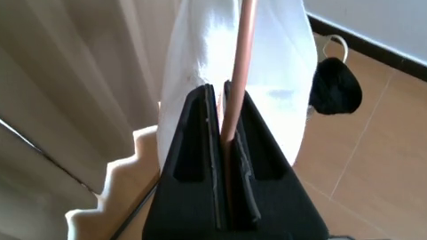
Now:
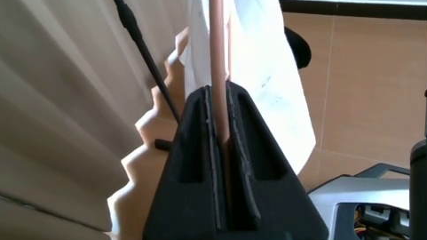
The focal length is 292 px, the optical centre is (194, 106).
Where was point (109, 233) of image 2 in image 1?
[98, 195]
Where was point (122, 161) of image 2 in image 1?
[134, 132]
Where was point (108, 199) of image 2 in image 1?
[109, 164]
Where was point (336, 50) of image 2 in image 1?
[384, 104]
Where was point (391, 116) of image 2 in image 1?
[415, 193]
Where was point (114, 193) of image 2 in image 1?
[116, 160]
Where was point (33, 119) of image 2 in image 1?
[69, 66]
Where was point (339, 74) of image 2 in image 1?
[377, 130]
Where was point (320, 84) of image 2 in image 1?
[353, 133]
